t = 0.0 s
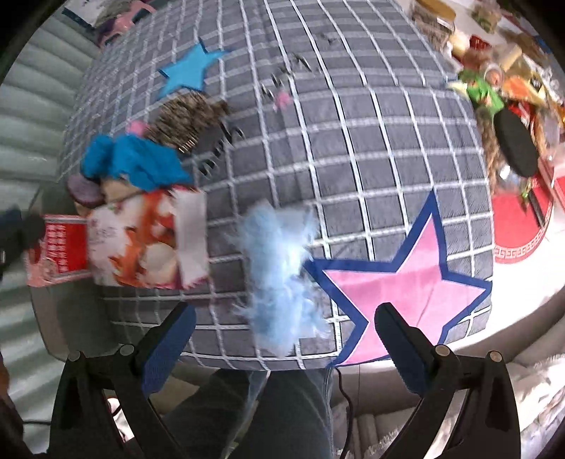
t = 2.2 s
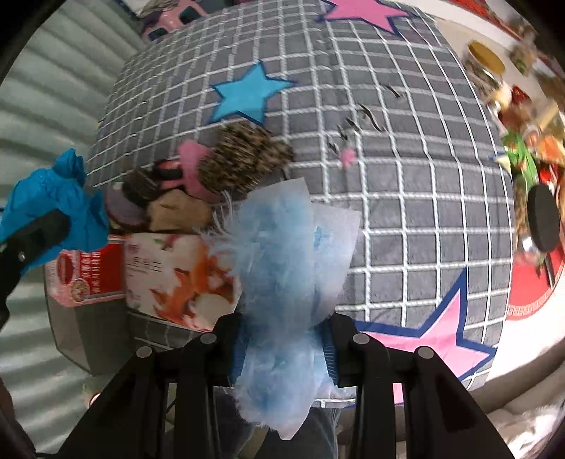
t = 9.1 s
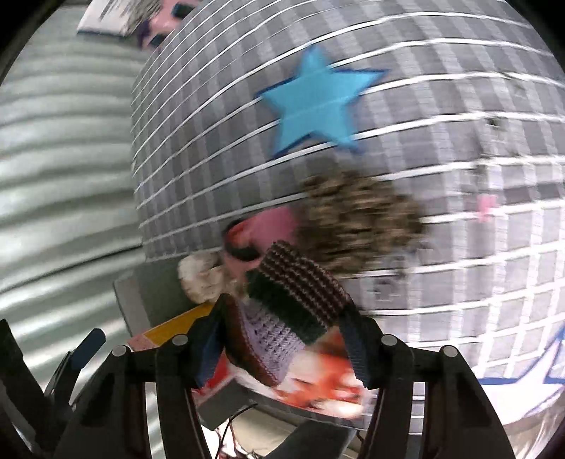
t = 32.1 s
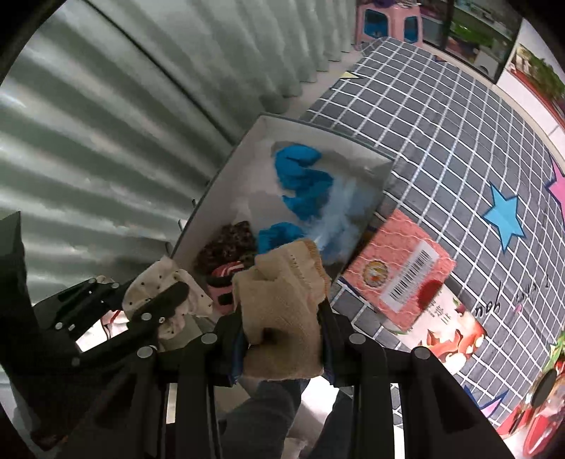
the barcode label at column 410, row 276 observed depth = 0.152 m
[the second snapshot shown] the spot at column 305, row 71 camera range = 0.231 m
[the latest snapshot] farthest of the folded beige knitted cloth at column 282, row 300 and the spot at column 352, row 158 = the spot at column 352, row 158
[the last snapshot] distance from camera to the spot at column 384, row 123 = 0.320 m
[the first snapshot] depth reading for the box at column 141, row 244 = 0.166 m
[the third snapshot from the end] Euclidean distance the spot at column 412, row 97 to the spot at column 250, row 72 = 0.230 m
